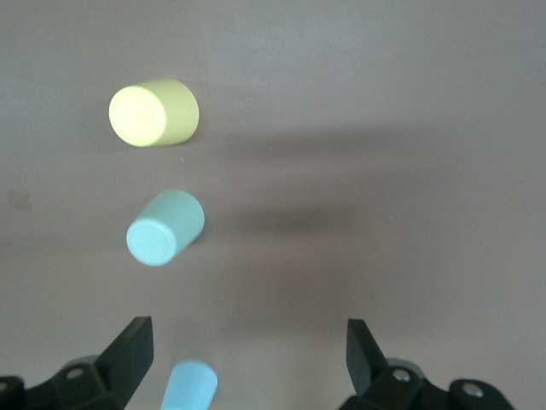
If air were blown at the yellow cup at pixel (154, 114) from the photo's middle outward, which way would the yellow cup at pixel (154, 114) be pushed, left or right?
Left.

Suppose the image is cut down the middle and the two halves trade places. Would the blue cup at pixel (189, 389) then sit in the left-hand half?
No.

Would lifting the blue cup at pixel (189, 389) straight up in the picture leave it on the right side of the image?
No.

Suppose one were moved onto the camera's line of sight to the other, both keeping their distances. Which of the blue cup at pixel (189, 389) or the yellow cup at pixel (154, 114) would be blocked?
The blue cup.

